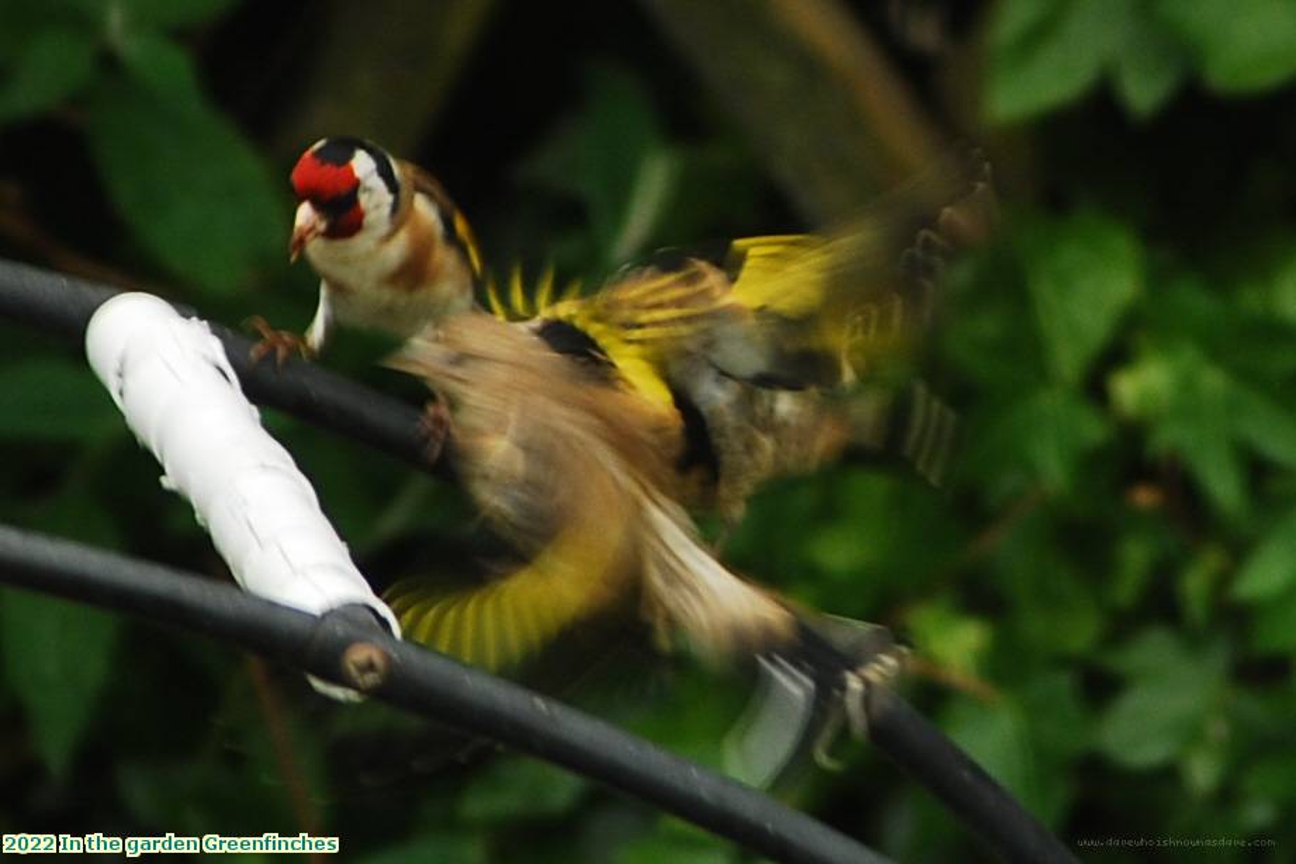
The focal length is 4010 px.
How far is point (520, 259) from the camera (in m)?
1.179
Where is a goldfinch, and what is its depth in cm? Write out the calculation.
Location: (668, 318)
Edges: (291, 250), (949, 413)
Size in the image = √((949 − 291)² + (413 − 250)²) = 678 px
Actual size ≈ 13.1 cm
Distance from the camera = focal length × actual size / size in the image = 4010 × 13.1 / 678 = 77.5 cm
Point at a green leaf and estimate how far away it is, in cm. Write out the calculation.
Location: (187, 187)
Edges: (101, 92), (260, 267)
Size in the image = √((260 − 101)² + (267 − 92)²) = 236 px
Actual size ≈ 6.4 cm
Distance from the camera = focal length × actual size / size in the image = 4010 × 6.4 / 236 = 108.7 cm
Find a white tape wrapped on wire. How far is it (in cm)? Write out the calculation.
Location: (224, 457)
Edges: (106, 302), (392, 631)
Size in the image = √((392 − 106)² + (631 − 302)²) = 436 px
Actual size ≈ 7.3 cm
Distance from the camera = focal length × actual size / size in the image = 4010 × 7.3 / 436 = 67.1 cm
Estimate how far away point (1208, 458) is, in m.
1.037
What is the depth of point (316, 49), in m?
1.188
